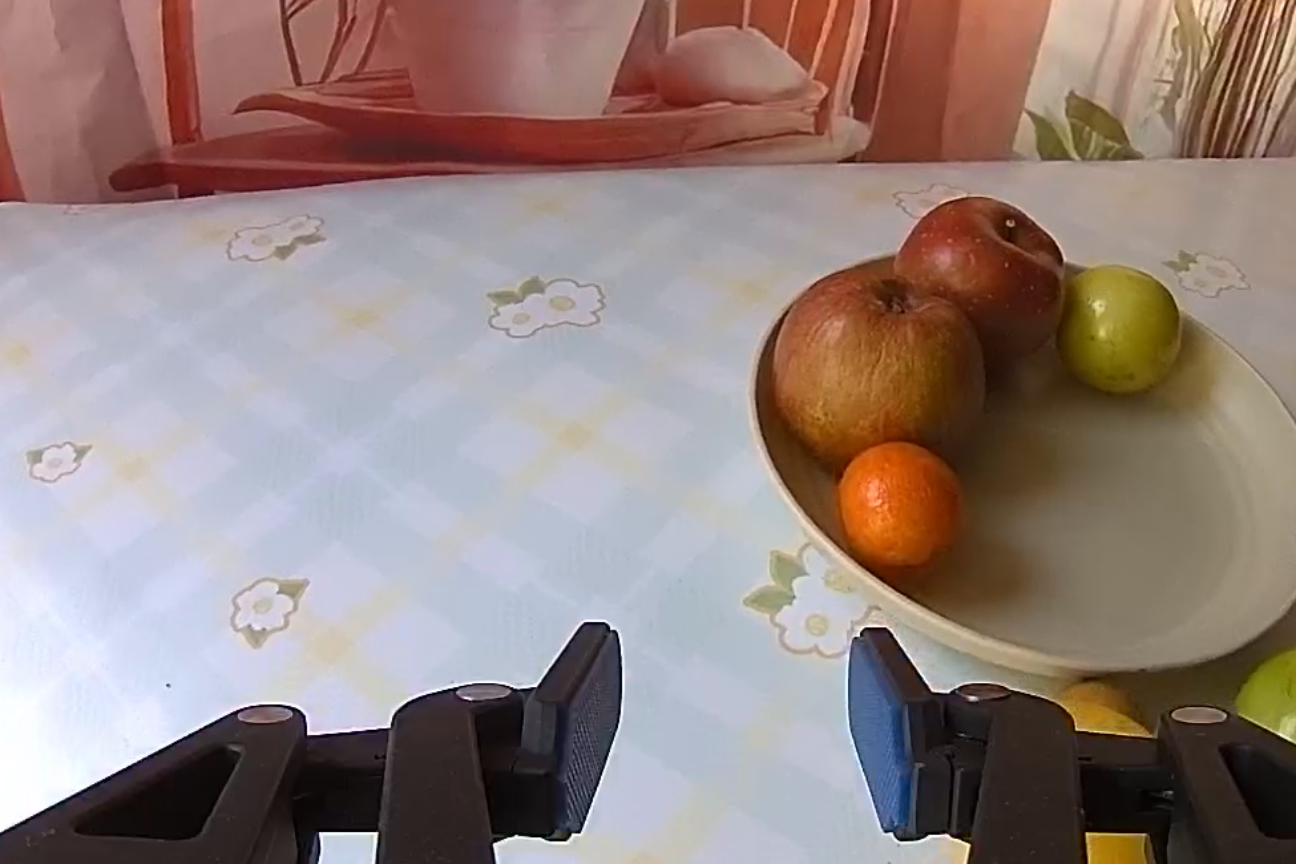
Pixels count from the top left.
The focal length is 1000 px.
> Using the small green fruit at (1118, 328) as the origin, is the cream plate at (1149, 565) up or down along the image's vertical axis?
down
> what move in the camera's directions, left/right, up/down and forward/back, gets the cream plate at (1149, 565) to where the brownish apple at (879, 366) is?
0.089 meters left; 0.061 meters up; 0.011 meters back
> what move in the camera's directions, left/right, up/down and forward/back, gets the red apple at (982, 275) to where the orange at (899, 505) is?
0.037 meters left; 0.068 meters down; 0.054 meters back
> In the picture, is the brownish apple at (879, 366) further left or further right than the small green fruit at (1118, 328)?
left
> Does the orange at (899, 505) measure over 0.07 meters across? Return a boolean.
false
